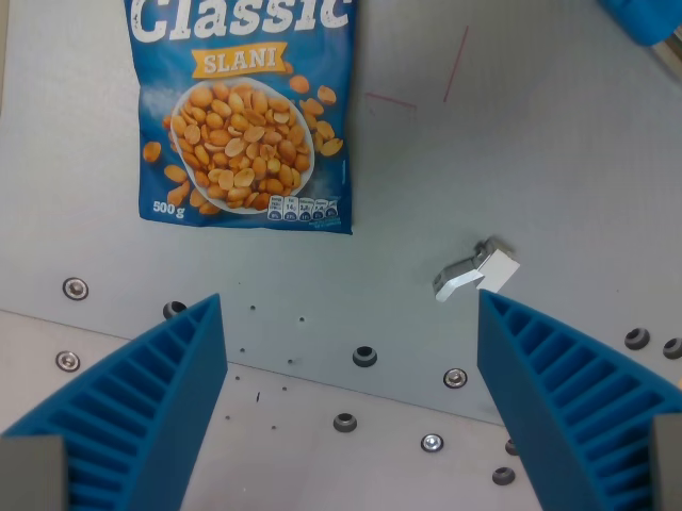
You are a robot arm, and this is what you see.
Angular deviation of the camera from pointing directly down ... 22 degrees
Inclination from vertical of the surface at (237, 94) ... 80 degrees
